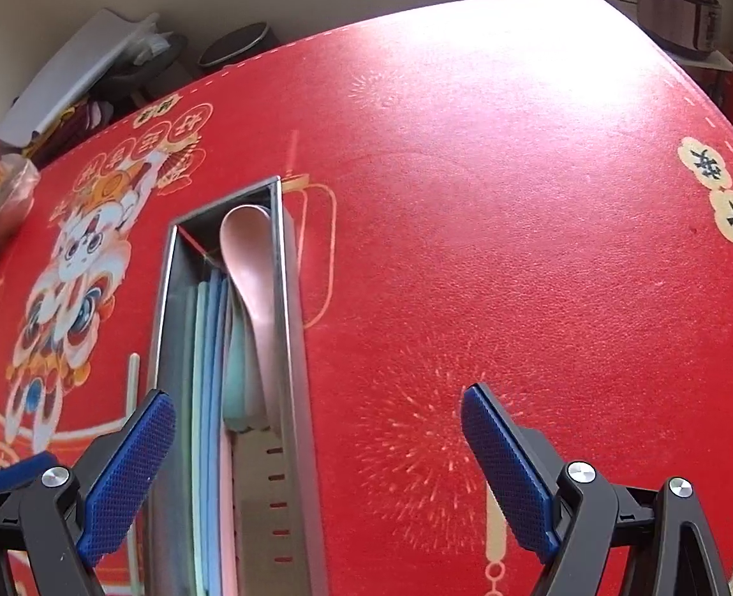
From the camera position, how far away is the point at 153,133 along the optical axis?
0.469m

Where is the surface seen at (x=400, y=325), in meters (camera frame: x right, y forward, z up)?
(0.019, 0.226, -0.016)

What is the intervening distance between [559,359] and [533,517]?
0.442 ft

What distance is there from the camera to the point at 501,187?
253mm

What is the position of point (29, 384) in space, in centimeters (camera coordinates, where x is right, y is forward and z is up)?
(-35.2, 29.8, -9.6)

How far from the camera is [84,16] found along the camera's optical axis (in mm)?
838

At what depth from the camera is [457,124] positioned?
29.5 cm

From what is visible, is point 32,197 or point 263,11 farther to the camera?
point 263,11

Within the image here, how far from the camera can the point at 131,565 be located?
0.181 metres

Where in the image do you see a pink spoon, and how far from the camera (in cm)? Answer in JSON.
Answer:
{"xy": [251, 263], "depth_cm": 23.6}

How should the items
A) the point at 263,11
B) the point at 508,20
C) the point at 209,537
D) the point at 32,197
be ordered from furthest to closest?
the point at 263,11
the point at 32,197
the point at 508,20
the point at 209,537

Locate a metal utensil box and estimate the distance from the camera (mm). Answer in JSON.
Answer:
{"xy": [295, 378], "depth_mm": 190}

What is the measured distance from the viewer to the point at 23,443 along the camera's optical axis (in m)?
0.261

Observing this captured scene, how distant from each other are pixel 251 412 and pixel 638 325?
8.82 inches

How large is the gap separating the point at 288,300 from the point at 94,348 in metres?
0.220

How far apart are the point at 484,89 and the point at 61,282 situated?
1.641ft

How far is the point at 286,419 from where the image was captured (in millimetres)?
172

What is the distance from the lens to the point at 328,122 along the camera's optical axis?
13.54 inches

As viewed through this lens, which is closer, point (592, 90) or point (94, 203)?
point (592, 90)
